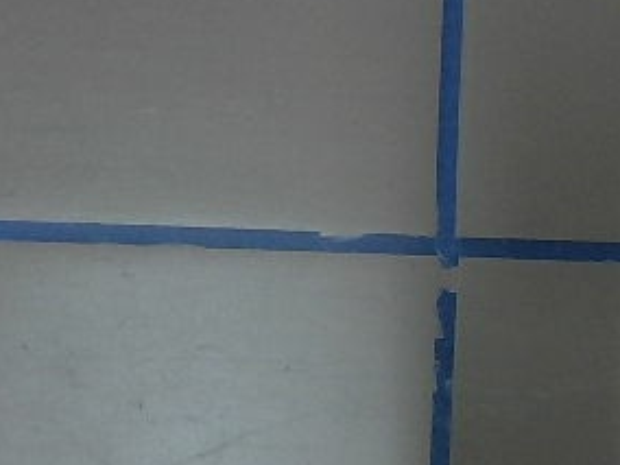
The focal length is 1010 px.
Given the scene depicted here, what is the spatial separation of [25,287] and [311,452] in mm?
165

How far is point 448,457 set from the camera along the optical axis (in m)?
0.505

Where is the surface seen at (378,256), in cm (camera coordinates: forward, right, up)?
(50.3, 3.4, -1.2)

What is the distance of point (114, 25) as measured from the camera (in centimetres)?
50.6

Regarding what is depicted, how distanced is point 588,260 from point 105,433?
25.8 cm

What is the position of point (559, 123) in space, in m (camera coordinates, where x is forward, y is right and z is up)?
(0.494, 0.123, 0.054)

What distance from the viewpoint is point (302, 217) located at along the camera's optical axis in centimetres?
50.4

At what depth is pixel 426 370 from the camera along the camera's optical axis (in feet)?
1.653

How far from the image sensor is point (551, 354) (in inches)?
19.67

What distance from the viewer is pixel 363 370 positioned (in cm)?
50.6

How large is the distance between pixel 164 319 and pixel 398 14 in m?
0.189

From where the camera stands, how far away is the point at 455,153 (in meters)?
0.498

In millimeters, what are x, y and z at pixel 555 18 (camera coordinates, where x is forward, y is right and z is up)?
(493, 119, 104)

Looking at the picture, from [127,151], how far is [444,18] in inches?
6.59

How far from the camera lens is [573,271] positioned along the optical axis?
497mm

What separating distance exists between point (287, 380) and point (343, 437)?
0.041 meters

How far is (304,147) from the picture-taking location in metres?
0.503

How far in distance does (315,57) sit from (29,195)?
0.156m
